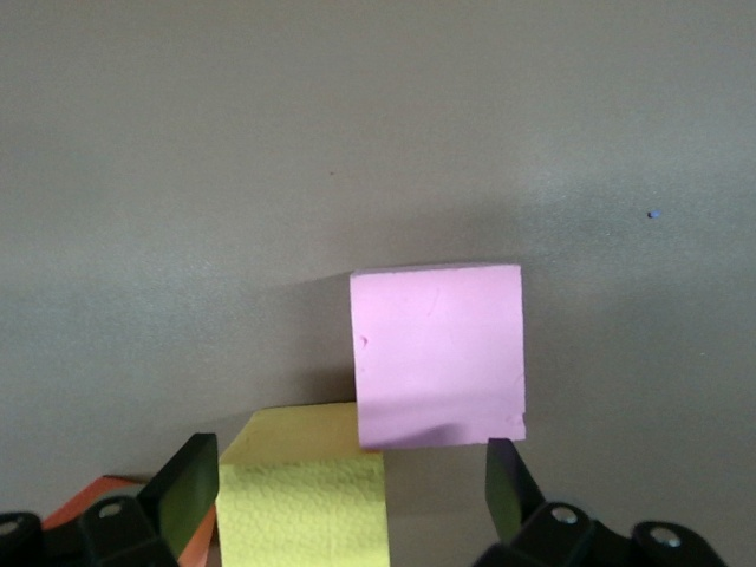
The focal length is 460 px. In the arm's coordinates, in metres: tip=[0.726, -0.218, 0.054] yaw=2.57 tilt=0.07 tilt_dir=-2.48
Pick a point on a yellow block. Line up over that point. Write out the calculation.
Yellow block: at (305, 489)
Going straight down, the gripper lands at: (352, 461)
Error right in the image: about -0.017 m
Error up in the image: about -0.007 m
Image right, in the arm's axes = (cos(yaw), sin(yaw)) = (cos(2.57), sin(2.57)) = (-0.841, 0.541)
Image up, in the arm's axes = (-sin(yaw), cos(yaw)) = (-0.541, -0.841)
Move = error right * image right + error up * image up = -0.017 * (-0.841, 0.541) + (-0.007) * (-0.541, -0.841) = (0.018, -0.003) m
Goal = tip + move = (0.726, -0.218) + (0.018, -0.003) = (0.744, -0.221) m
Distance to move = sqrt(0.018^2 + (-0.003)^2) = 0.018 m
Lined up before the move (within 0.02 m)? 0.018 < 0.02, so yes
